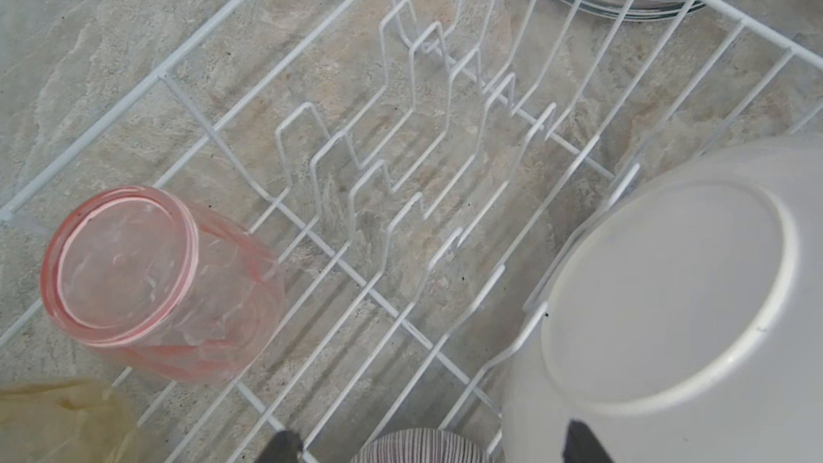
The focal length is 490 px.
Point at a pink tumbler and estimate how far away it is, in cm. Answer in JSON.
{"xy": [161, 285], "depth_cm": 19.9}
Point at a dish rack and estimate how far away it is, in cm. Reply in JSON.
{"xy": [395, 108], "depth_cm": 35.2}
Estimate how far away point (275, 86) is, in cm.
36.0
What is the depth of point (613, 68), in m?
0.362
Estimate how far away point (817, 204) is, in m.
0.175
